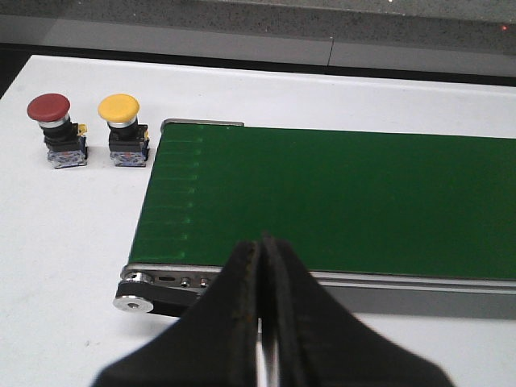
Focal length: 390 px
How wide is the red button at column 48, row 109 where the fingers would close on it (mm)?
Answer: ~38mm
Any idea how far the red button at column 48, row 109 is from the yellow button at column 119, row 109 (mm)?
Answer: ~64mm
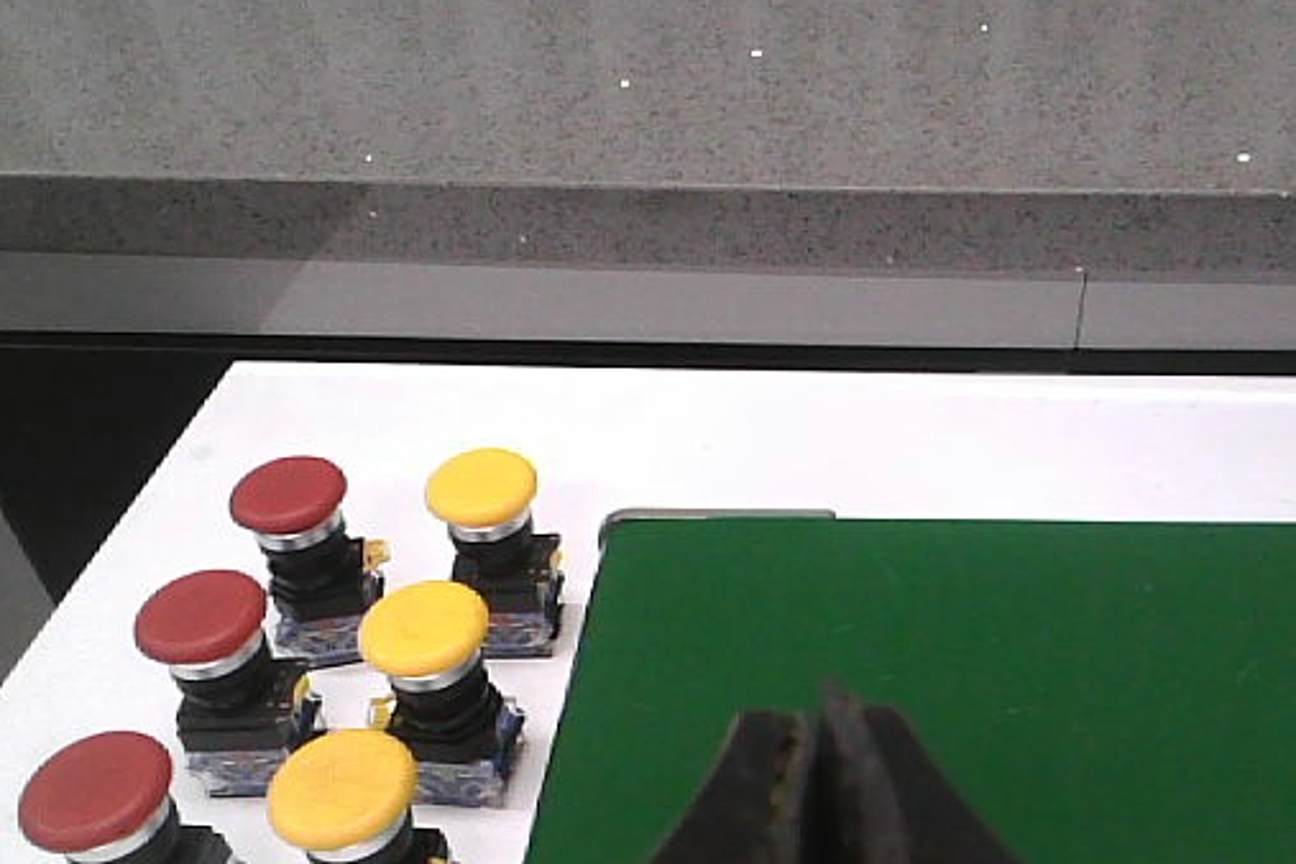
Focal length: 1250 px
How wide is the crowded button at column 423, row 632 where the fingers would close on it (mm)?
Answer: ~37mm
